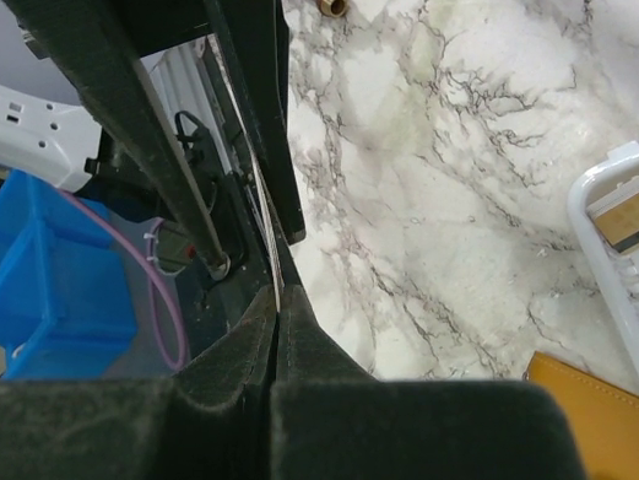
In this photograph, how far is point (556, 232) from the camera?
299mm

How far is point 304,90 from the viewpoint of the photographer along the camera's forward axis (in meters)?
0.48

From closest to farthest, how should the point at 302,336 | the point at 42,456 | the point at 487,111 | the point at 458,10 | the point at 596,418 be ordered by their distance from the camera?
1. the point at 42,456
2. the point at 302,336
3. the point at 596,418
4. the point at 487,111
5. the point at 458,10

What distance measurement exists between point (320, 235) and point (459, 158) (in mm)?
134

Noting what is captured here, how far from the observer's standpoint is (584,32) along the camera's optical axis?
31.5 centimetres

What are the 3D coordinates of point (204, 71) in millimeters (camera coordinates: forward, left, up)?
(611, 149, 217)

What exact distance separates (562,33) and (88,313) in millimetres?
511

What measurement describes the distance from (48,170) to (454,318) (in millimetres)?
341

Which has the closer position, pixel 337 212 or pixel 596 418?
pixel 596 418

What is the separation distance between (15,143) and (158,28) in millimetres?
288

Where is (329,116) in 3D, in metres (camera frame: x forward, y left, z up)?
(0.448, -0.009, 0.116)

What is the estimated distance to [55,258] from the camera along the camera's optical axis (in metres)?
0.54

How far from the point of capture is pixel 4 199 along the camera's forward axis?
0.66 meters

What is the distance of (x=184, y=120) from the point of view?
0.59m

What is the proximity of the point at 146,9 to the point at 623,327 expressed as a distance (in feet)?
0.79

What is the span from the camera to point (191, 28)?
15.1 cm

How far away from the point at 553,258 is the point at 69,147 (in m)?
0.37

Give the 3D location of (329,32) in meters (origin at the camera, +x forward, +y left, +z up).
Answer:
(0.475, -0.010, 0.207)

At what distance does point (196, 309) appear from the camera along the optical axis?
1.642ft

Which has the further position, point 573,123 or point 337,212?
point 337,212

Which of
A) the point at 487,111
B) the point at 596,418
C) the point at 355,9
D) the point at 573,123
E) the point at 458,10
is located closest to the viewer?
the point at 596,418

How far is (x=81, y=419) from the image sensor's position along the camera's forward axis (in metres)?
0.03

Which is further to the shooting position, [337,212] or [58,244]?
[58,244]
